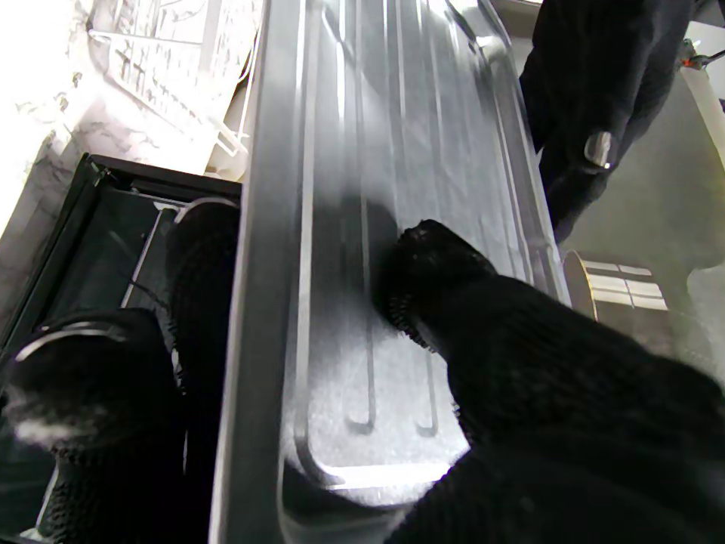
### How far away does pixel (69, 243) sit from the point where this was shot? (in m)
Roughly 0.276 meters from the viewpoint.

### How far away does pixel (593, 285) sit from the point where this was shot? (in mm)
Depth: 798 millimeters.

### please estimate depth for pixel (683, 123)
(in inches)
The depth is 42.7 inches.

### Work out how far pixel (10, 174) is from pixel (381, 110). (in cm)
The distance is about 26.0 centimeters.

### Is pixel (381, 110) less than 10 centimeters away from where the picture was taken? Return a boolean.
false

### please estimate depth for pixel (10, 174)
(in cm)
Roughly 25.4 centimeters.

